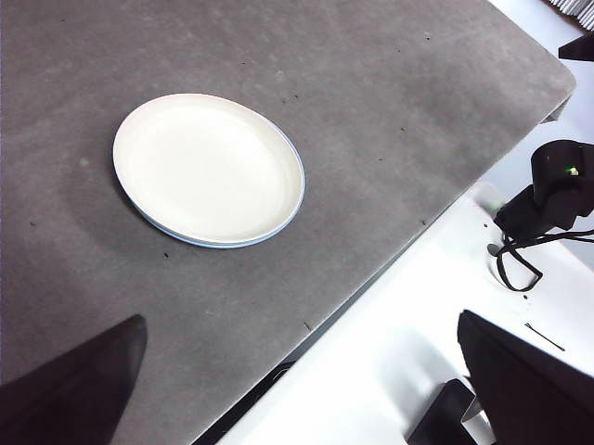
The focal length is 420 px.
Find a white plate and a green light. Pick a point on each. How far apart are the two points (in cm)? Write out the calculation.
White plate: at (224, 243), depth ≈ 43.4 cm
Green light: at (573, 171), depth ≈ 46.8 cm
Difference across the image ≈ 38.7 cm
Depth difference = 46.8 - 43.4 = 3.4 cm
Straight-line distance = √(difference across the image² + depth difference²) = √(38.7² + 3.4²) = 38.8 cm
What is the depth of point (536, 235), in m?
0.535
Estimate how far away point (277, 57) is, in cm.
62.5
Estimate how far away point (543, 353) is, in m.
0.095
